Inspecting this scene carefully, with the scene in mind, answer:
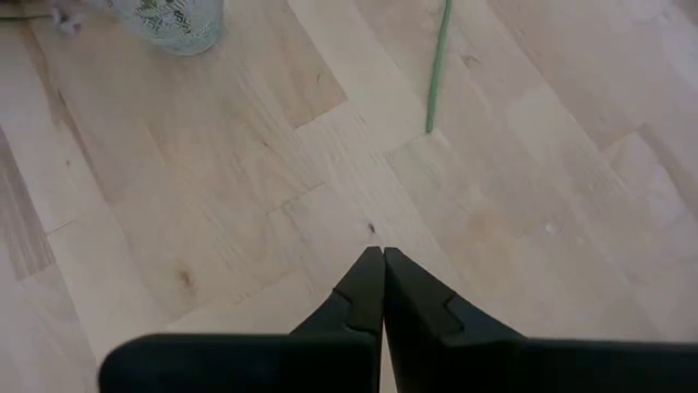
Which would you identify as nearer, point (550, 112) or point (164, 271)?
point (164, 271)

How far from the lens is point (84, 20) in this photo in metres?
0.281

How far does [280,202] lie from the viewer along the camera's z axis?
25.0 cm

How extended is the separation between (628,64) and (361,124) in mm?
219

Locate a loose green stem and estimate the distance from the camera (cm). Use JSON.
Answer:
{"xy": [437, 66], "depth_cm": 27.5}

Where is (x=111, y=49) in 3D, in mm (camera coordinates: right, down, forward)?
(-189, -117, 275)

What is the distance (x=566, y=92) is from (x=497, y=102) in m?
0.056

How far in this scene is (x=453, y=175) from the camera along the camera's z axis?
256 millimetres

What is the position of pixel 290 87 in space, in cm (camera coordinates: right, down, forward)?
(-4.6, -8.5, 27.0)

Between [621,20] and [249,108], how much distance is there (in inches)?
12.13

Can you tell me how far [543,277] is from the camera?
24.1cm

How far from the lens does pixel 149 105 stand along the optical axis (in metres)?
0.265

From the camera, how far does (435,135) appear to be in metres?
0.262

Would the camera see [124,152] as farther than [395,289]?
Yes

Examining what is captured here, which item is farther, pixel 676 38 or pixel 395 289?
pixel 676 38

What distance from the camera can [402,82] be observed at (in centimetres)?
27.2

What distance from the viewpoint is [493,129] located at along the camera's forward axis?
0.866 ft

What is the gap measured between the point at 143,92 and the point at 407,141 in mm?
205
